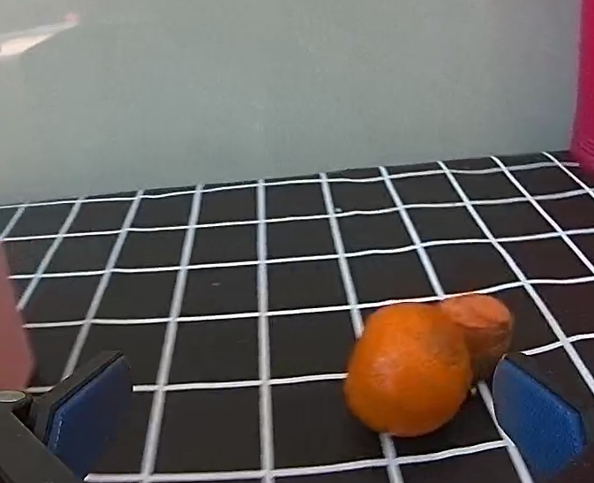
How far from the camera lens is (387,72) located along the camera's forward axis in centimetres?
42.0

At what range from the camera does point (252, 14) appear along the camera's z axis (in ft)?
1.308

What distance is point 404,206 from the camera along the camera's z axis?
354 millimetres

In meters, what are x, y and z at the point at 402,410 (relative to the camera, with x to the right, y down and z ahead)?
(0.030, 0.049, 0.184)

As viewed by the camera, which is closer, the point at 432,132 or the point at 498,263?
the point at 498,263

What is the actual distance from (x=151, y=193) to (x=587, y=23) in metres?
0.289

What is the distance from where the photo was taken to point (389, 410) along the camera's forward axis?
18.5 centimetres

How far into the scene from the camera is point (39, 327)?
10.59 inches

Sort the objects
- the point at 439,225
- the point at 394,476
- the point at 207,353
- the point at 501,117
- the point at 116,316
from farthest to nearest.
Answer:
the point at 501,117 → the point at 439,225 → the point at 116,316 → the point at 207,353 → the point at 394,476

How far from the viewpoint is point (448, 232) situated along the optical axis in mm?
324

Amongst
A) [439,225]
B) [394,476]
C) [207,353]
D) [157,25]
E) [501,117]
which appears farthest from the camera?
[501,117]

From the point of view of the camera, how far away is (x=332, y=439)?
202 mm

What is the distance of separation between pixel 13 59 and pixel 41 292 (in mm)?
191

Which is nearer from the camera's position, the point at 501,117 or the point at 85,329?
the point at 85,329

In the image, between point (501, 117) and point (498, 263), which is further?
point (501, 117)

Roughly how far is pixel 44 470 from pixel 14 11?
388mm

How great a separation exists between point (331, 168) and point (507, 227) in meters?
0.153

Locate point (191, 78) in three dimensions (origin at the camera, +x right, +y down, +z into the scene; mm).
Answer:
(-69, -105, 413)

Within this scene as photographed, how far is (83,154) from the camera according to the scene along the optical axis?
429 mm

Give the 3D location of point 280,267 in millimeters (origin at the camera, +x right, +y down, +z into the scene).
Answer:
(-8, 12, 304)

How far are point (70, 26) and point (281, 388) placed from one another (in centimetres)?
28.9

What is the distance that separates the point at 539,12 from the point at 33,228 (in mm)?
353

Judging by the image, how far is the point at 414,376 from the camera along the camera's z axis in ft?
0.593
